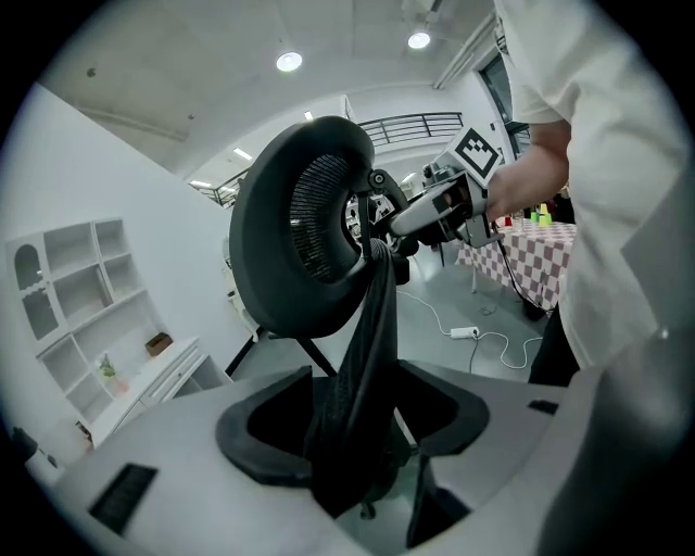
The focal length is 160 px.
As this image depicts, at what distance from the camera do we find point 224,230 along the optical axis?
2.156 m

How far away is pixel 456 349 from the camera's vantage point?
1.060 meters

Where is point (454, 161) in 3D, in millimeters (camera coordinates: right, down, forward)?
(136, -152, 164)

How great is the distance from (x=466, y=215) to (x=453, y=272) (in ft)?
7.711

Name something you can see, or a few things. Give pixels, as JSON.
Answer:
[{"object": "backrest", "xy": [264, 244]}]

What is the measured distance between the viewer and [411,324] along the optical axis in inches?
60.53

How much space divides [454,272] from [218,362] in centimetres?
324.7

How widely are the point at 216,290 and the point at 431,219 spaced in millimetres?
2404

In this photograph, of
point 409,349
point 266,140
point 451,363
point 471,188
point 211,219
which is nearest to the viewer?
point 471,188

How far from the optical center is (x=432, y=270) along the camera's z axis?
7.865 feet

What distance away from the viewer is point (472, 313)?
4.285ft

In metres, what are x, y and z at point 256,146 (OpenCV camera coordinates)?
(-3.673, -5.244, 4.922)

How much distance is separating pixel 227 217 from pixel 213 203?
0.336 meters

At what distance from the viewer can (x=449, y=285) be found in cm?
188.5

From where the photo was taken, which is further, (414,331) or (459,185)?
(414,331)

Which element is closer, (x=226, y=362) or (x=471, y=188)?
(x=471, y=188)

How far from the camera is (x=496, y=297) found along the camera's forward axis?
1334 mm

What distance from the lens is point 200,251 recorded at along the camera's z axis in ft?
5.282
